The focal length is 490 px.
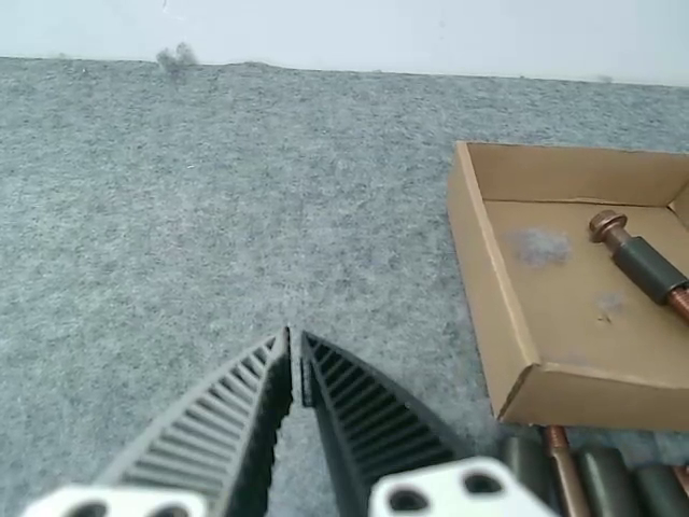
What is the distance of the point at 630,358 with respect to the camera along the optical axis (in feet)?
0.71

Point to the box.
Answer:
[506,313]

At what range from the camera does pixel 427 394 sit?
0.710ft

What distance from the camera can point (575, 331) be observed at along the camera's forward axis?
0.23 m

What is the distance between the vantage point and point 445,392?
218 mm

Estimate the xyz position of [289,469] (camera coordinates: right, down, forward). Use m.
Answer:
(-0.018, 0.079, 0.184)

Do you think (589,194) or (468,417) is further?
(589,194)

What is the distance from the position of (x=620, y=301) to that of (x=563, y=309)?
1.23 inches

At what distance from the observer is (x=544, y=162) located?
283 millimetres

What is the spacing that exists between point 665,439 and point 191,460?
192 mm

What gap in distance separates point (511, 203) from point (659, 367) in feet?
0.40

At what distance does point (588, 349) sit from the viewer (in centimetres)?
22.1

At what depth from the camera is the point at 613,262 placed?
0.26 meters

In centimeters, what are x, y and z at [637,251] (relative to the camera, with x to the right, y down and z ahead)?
(15.0, -0.3, 24.5)

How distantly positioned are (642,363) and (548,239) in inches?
3.22

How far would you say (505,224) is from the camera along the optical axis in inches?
11.10
